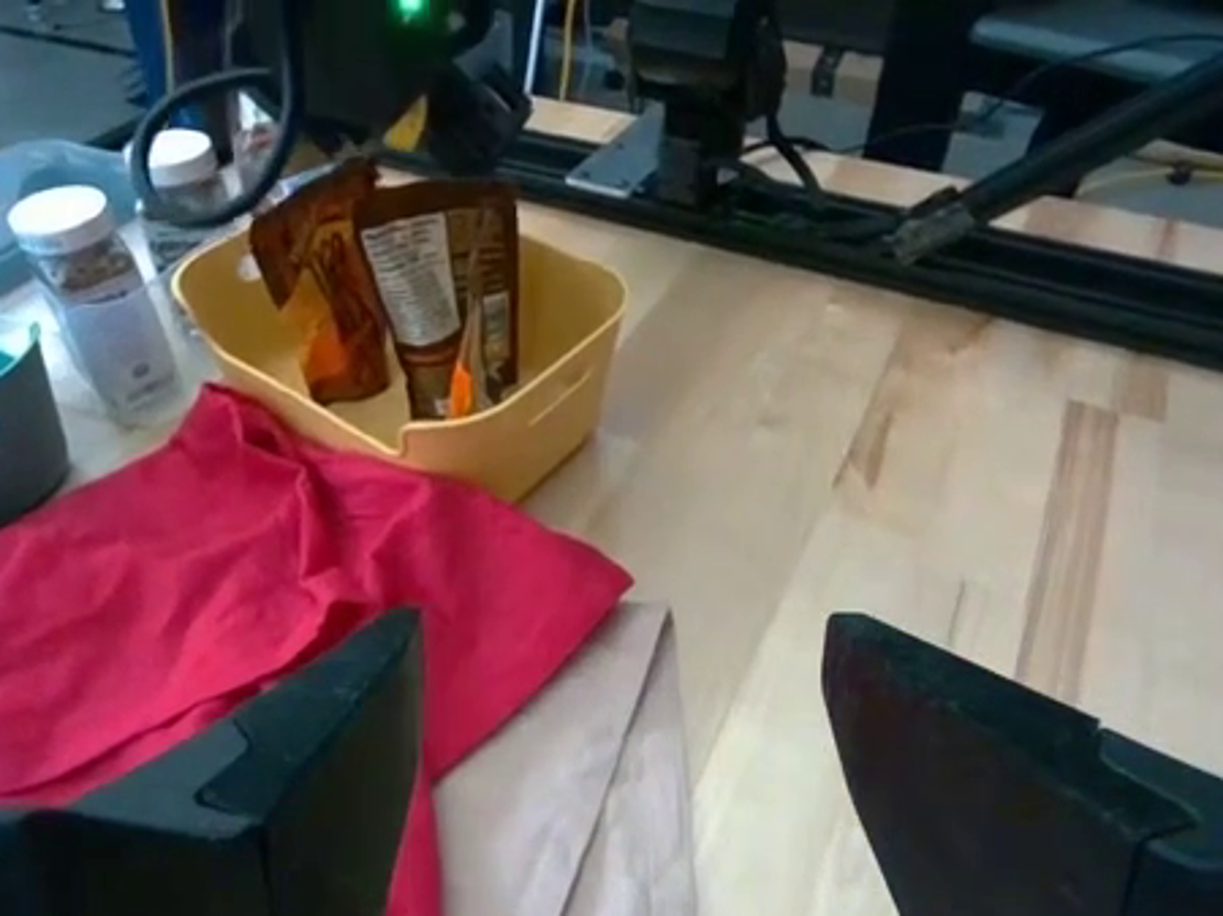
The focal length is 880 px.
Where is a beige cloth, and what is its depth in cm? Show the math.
Location: (566, 797)
Opposite edges: (439, 803), (688, 789)
Size in pixels = √((688 − 439)² + (803 − 789)²) = 249 px
Real size ≈ 9.1 cm
Distance = focal length × real size / size in pixels = 880 × 9.1 / 249 = 32.2 cm
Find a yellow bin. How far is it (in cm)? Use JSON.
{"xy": [501, 447], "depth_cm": 37.8}
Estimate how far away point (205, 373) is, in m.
0.506
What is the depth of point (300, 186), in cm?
43.8
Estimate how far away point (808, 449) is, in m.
0.453
